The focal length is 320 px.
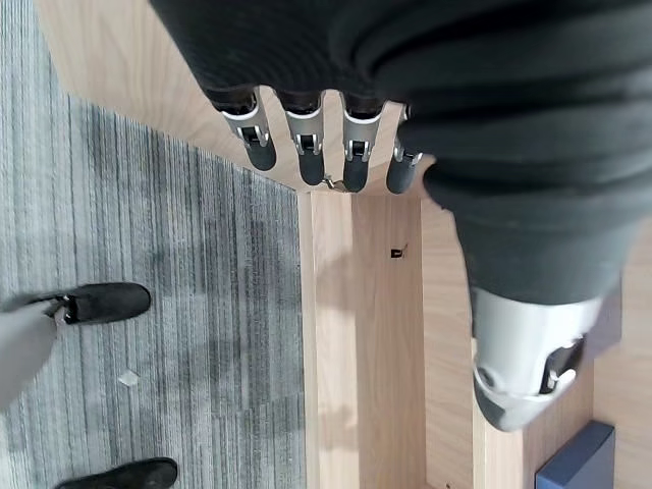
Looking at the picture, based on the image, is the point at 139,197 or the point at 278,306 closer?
the point at 139,197

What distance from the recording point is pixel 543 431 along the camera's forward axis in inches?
17.49

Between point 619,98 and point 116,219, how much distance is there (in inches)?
24.82

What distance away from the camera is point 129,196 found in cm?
53.8

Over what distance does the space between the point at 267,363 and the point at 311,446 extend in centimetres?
21.6

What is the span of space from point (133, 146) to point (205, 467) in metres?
0.60

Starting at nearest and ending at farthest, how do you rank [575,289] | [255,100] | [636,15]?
1. [636,15]
2. [575,289]
3. [255,100]

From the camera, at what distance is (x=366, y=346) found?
0.75 metres

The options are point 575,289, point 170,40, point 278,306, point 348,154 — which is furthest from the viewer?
point 278,306

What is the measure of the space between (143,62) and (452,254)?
2.222ft

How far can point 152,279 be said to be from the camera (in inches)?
21.98

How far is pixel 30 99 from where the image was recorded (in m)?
0.47

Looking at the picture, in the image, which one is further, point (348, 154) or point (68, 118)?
point (68, 118)

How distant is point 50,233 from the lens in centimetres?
48.3

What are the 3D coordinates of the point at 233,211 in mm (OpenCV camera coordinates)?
(-201, -104, 636)

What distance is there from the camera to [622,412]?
536 mm

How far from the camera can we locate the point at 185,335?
0.59 meters

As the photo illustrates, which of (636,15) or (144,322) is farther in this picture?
(144,322)

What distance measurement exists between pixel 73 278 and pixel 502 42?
2.065 ft

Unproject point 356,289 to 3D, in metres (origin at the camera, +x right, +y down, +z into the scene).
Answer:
(0.051, 0.061, 0.729)

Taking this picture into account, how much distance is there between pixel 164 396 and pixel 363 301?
17.17 inches

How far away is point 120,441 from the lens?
533 mm

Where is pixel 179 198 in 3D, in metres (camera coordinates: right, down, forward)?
(-0.281, -0.119, 0.580)
